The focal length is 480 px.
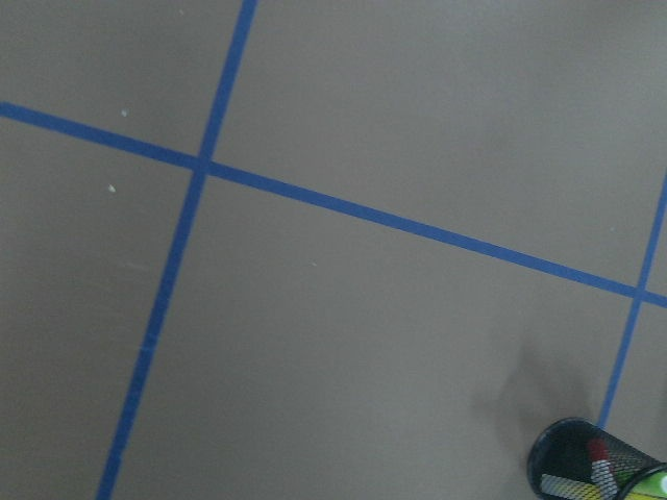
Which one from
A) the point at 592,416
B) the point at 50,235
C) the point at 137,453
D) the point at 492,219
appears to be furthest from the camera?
the point at 592,416

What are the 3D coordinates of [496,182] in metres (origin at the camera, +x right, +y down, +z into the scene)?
(0.135, -0.057, 0.400)

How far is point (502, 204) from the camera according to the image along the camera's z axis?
0.402 meters

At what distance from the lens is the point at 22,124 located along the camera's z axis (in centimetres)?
31.7

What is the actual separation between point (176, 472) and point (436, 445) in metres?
0.207

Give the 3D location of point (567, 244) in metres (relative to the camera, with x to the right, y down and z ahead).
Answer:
(0.203, -0.007, 0.420)

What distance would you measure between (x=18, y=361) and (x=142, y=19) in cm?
24.8

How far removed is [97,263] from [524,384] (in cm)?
35.7

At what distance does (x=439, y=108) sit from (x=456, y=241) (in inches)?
4.20

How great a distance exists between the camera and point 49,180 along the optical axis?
323mm

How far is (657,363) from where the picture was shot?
1.482ft

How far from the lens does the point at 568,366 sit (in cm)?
42.9

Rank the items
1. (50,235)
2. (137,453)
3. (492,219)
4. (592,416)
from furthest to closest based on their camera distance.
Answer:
(592,416) > (492,219) > (137,453) > (50,235)

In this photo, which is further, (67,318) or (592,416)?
(592,416)

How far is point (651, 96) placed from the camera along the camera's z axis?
0.430 meters

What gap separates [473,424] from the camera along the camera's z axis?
0.411 metres

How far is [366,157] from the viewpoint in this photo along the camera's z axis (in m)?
0.372

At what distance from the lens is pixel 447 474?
0.408 metres

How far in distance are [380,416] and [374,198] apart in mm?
175

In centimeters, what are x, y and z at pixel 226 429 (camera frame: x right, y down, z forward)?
(-8.0, 13.3, 36.2)

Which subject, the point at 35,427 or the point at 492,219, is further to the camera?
the point at 492,219

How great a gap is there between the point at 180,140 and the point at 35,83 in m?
0.097

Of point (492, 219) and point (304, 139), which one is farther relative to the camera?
point (492, 219)
